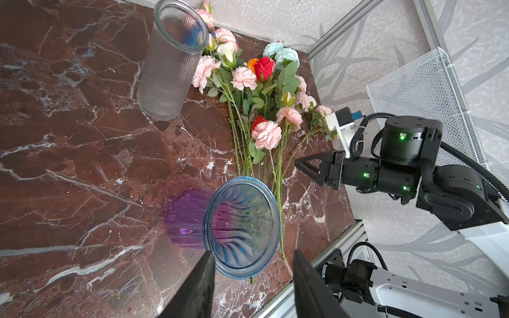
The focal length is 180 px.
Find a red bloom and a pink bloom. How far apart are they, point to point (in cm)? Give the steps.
Red bloom: pixel (258, 119), depth ≈ 46.5 cm
Pink bloom: pixel (266, 134), depth ≈ 44.0 cm
Offset in the image plane ≈ 4.2 cm
Depth offset = 46.5 - 44.0 = 2.5 cm
Distance = sqrt(offset in the image plane^2 + depth offset^2) = sqrt(4.2^2 + 2.5^2) = 4.9 cm
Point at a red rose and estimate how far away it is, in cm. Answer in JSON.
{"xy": [264, 67], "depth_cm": 49.7}
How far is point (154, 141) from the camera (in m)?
0.366
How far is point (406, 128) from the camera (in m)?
0.263
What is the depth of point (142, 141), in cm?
35.3
